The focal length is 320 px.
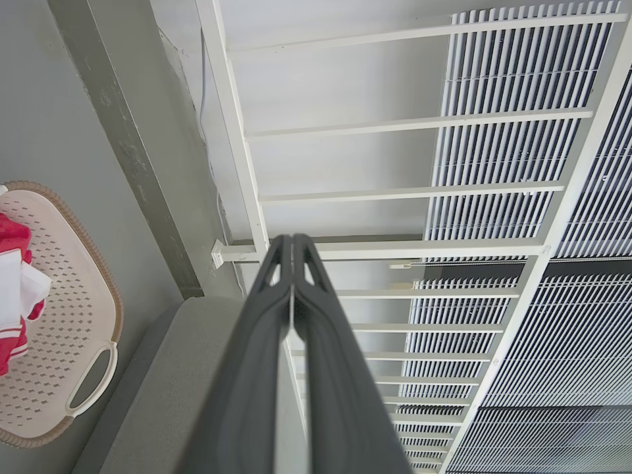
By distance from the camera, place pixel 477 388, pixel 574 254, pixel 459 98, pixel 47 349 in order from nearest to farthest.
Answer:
pixel 47 349
pixel 459 98
pixel 574 254
pixel 477 388

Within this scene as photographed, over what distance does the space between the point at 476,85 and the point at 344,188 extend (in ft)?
1.621

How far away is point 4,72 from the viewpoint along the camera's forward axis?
403 mm

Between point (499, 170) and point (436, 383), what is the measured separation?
939 millimetres

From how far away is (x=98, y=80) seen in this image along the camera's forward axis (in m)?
0.555

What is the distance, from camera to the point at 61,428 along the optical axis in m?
0.344

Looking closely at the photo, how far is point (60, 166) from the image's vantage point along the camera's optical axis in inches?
19.96

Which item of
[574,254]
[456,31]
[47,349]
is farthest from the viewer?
[574,254]

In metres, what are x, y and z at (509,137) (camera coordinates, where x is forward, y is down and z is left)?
(0.815, -0.242, -0.468)

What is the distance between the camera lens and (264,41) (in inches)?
32.98

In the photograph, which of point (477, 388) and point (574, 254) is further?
point (477, 388)

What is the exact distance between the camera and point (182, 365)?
596mm

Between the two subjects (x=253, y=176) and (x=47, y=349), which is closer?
(x=47, y=349)

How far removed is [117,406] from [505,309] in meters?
1.197

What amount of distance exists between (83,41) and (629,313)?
1.787 meters

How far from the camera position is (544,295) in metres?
1.172

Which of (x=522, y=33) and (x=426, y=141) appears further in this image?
(x=426, y=141)

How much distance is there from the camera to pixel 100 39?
1.684 ft

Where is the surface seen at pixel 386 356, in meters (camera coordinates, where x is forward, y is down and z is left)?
(1.339, 0.481, -0.278)

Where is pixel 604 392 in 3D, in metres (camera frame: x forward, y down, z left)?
(1.486, 0.682, -1.260)

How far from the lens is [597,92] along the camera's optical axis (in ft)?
2.358

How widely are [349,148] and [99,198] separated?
735 mm

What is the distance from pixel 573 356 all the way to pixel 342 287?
37.75 inches
